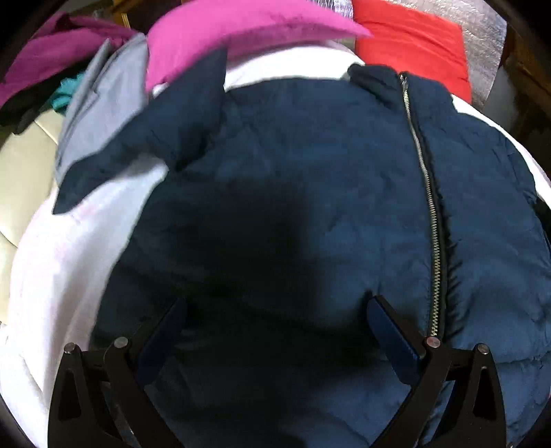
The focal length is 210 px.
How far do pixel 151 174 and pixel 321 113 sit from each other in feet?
0.64

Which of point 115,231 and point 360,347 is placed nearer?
point 360,347

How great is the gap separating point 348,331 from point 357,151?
0.13m

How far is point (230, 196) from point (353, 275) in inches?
3.86

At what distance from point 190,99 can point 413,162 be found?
20.5cm

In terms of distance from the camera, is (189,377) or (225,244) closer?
(189,377)

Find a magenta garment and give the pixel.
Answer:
(220, 31)

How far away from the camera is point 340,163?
0.15m

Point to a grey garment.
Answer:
(103, 96)

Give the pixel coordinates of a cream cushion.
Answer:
[24, 165]

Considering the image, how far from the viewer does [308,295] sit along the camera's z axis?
0.364 feet

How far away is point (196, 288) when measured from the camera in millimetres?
118

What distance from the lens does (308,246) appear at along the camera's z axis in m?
0.12

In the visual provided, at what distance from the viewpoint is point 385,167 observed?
143mm

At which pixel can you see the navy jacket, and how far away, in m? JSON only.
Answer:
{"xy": [275, 192], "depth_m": 0.144}

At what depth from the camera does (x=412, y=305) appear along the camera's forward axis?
0.10m

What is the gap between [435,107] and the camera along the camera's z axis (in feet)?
0.58

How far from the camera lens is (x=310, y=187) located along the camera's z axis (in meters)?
0.14

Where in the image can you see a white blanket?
(69, 248)

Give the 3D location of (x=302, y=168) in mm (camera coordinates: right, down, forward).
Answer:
(20, -50, 149)

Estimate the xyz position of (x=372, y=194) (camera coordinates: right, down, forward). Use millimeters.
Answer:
(67, -29, 133)

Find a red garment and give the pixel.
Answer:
(413, 41)

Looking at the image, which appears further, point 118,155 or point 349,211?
point 118,155
